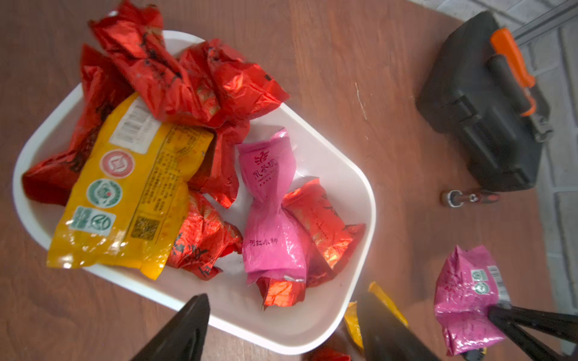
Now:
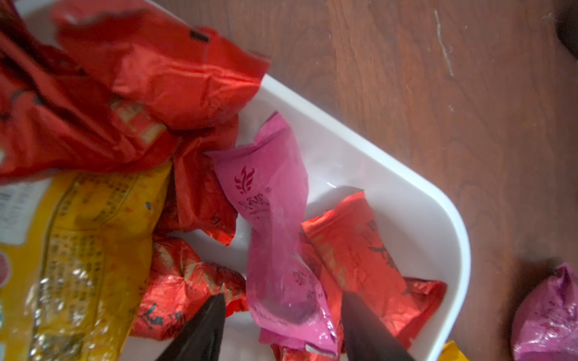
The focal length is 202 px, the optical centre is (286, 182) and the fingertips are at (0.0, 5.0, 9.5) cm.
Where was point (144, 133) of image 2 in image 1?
[209, 110]
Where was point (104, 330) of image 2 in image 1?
[169, 223]
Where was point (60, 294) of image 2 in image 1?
[154, 190]
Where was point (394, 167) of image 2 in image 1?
[343, 158]
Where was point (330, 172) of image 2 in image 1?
[298, 164]
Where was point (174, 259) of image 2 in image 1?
[197, 204]
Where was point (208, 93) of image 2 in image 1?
[257, 101]
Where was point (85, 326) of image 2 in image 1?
[161, 216]
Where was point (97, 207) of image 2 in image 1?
[183, 144]
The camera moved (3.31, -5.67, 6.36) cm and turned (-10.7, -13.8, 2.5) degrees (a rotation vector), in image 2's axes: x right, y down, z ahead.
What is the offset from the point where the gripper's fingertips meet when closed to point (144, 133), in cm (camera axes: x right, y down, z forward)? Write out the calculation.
Match in image 1: (209, 110)
Lens distortion: small
Without the rotation = (209, 110) rotated by (10.7, 13.8, -2.5) degrees = (253, 73)
Disparity in x = 253 - 144 = 109 px
Pixels from centre = 253 - 286 = -33 px
Depth = (focal length * move right - pixels from centre * move ahead) / disparity = (202 * 3.31 - (-33) * 6.36) / 109 = (668.62 - (-209.88)) / 109 = 878.5 / 109 = 8.1 cm
Right of the camera ≈ -5.6 cm
Down from the camera ≈ -1.8 cm
From the fingertips = (right, down, depth) - fingertips = (-5.6, -1.8, 8.1) - (0.0, 5.0, 9.5) = (-5.6, -6.8, -1.4) cm
Between the fingers? no
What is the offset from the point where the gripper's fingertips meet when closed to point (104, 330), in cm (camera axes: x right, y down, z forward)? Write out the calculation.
Match in image 1: (169, 223)
Lens distortion: small
Without the rotation = (169, 223) rotated by (10.7, 13.8, -2.5) degrees = (230, 186)
Disparity in y = 186 - 330 = -144 px
Pixels from centre = 186 - 182 = 4 px
Depth = (focal length * move down - pixels from centre * move ahead) / disparity = (202 * (-5.67) - 4 * 6.36) / (-144) = (-1145.34 - 25.44) / (-144) = -1170.78 / (-144) = 8.1 cm
Right of the camera ≈ -7.3 cm
Down from the camera ≈ 5.5 cm
From the fingertips = (right, down, depth) - fingertips = (-7.3, 5.5, 8.1) - (0.0, 5.0, 9.5) = (-7.3, 0.5, -1.4) cm
Between the fingers? no
